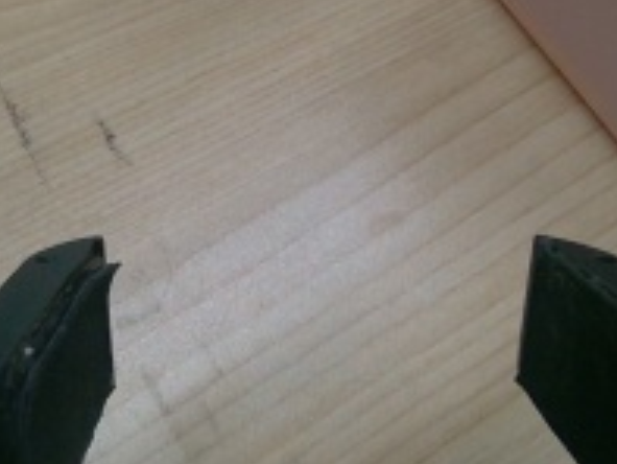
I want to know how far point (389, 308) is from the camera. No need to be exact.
Roughly 7 inches from the viewpoint.

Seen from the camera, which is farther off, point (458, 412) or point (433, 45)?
Point (433, 45).

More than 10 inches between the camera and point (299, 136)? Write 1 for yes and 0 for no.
0

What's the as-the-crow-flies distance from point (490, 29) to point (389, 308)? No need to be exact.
About 4 inches.

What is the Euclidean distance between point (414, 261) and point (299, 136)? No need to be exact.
Just about 2 inches.

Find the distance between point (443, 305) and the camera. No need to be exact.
Roughly 7 inches from the viewpoint.

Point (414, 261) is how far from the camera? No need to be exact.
Roughly 7 inches.

